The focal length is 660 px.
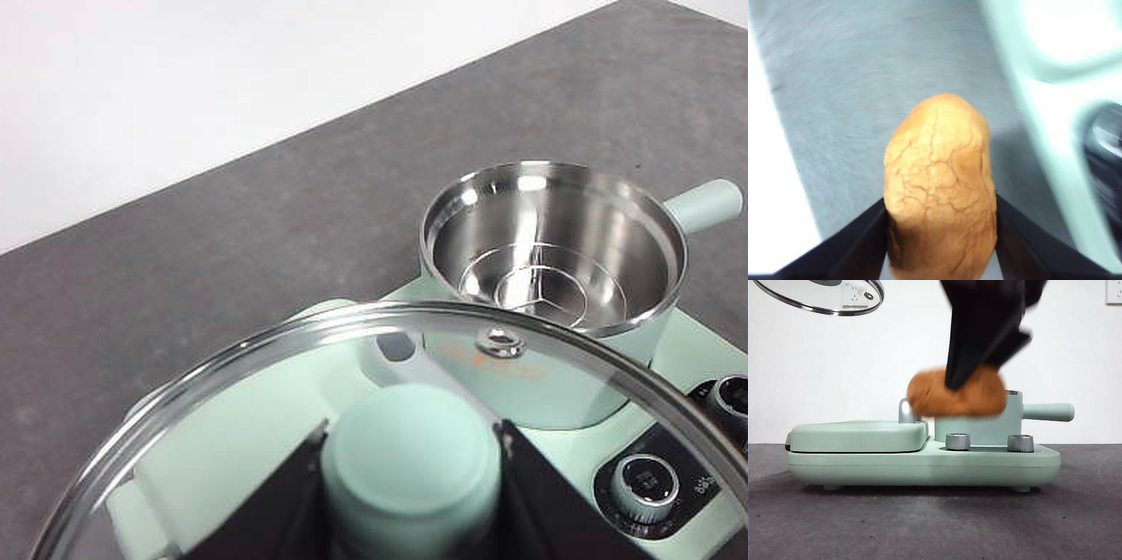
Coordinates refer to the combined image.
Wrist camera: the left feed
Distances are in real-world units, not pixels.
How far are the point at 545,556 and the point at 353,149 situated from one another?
2.212 ft

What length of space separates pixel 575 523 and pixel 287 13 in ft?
2.21

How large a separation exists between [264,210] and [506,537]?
1.921ft

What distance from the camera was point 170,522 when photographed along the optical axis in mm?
337

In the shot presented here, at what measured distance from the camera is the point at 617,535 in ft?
0.26

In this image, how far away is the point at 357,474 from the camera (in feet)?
0.34

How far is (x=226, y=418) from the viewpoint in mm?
182

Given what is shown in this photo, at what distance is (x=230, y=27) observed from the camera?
0.65 meters

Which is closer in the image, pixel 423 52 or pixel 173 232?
pixel 173 232

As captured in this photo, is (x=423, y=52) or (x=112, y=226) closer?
(x=112, y=226)

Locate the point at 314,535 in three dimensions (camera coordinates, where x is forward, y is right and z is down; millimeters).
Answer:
(96, -9, 37)

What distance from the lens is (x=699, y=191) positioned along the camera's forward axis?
0.45 metres

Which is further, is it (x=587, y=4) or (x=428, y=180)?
(x=587, y=4)

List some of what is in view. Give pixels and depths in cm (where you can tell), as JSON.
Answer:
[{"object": "glass lid", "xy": [518, 362]}, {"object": "pot", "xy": [554, 251], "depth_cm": 45.4}]

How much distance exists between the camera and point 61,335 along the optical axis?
0.55m

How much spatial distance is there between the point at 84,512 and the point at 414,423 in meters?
0.09

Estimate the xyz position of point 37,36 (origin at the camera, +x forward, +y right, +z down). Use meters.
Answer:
(0.557, -0.273, -0.199)

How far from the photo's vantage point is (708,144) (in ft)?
2.28
